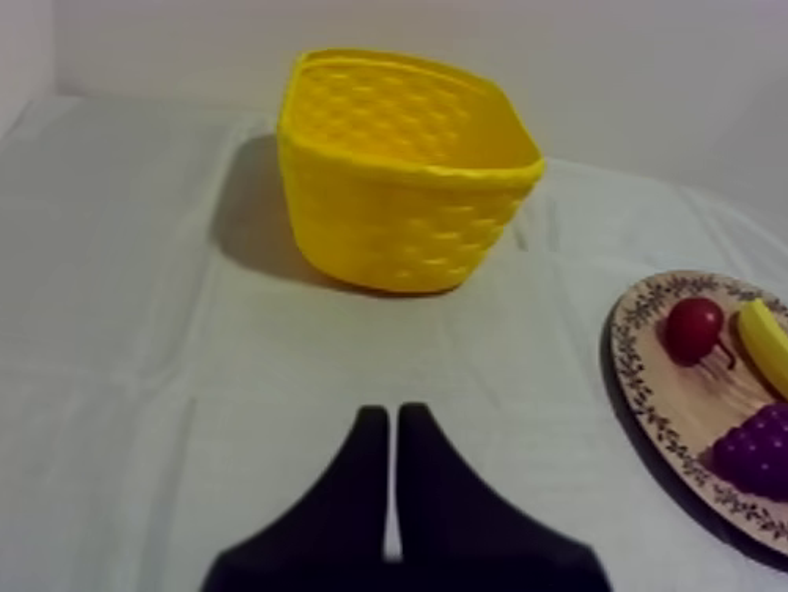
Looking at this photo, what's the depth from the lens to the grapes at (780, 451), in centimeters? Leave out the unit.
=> 33.0
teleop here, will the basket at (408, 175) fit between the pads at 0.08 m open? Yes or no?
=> no
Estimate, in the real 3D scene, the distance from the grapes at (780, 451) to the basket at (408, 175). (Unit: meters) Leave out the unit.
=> 0.308
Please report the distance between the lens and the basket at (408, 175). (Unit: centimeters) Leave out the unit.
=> 37.2
